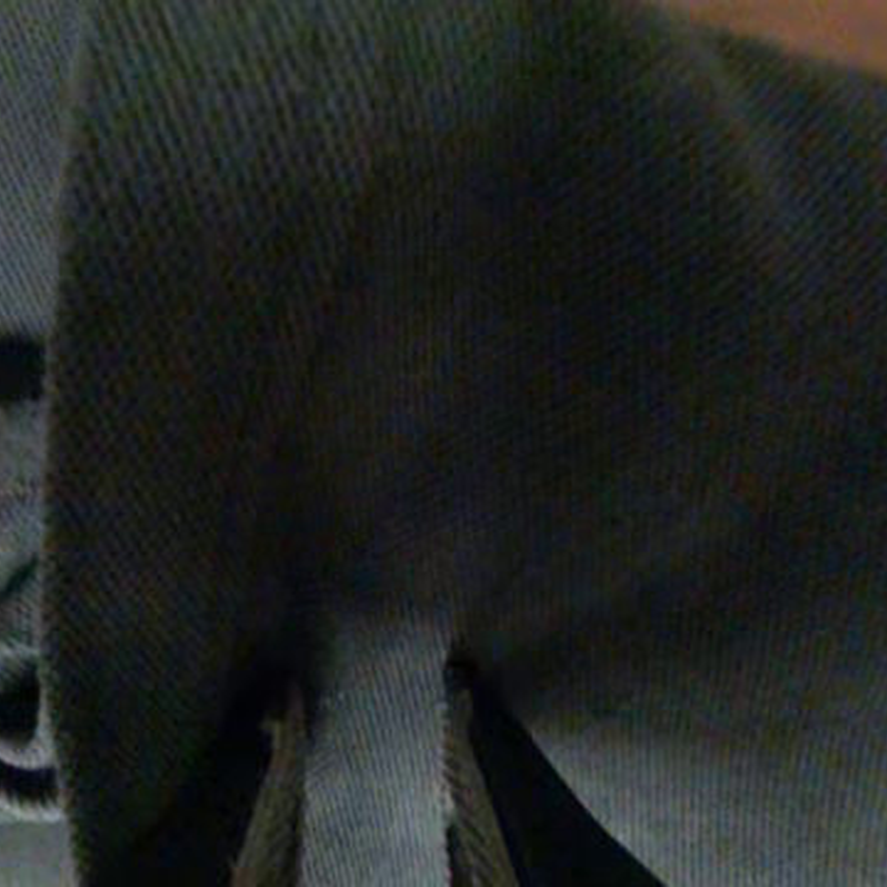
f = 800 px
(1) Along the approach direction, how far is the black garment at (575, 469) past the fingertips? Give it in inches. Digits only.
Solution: 0.5
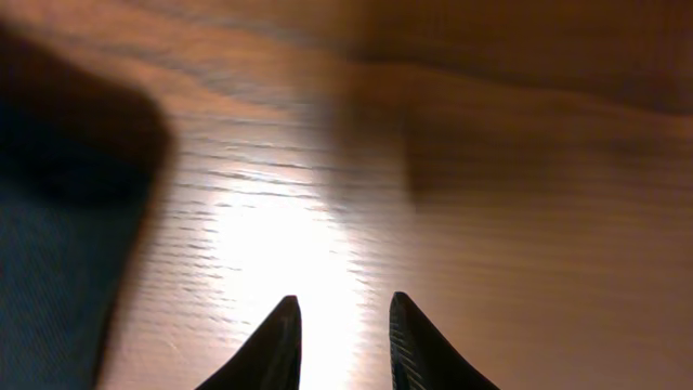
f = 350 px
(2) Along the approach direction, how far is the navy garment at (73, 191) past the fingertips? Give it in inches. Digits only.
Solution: 1.5
